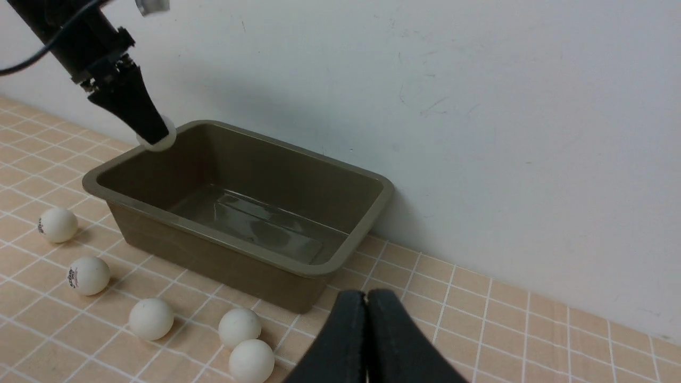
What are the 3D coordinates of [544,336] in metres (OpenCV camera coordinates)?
(0.220, 0.156, 0.552)

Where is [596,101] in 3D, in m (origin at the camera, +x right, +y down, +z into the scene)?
(0.249, -0.101, 0.494)

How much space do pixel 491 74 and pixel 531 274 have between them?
0.259 m

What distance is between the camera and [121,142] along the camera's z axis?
2.560 ft

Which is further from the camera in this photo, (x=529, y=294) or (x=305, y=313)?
(x=529, y=294)

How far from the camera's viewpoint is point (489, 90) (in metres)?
0.531

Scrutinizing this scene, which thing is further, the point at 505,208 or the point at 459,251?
the point at 459,251

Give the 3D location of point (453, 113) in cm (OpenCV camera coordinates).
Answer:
(11.8, -10.0, 55.8)

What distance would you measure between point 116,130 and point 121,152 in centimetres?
5.3

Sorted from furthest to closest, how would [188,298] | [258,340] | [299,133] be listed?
[299,133], [188,298], [258,340]

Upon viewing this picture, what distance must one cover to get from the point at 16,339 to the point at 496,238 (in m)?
0.524

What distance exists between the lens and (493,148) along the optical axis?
55.8 cm

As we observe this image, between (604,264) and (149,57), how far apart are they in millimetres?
661

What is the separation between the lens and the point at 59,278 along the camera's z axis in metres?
0.515

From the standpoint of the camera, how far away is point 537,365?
51.4cm

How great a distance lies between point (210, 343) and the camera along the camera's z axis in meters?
0.474

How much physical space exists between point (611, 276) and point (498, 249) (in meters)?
0.130

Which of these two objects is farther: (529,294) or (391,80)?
(529,294)

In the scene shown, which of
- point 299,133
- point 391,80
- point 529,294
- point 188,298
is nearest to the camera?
point 188,298

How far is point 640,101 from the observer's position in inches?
18.82

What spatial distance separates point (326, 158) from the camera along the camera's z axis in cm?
64.1

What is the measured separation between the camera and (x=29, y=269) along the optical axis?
51.9cm

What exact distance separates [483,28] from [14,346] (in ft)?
1.790
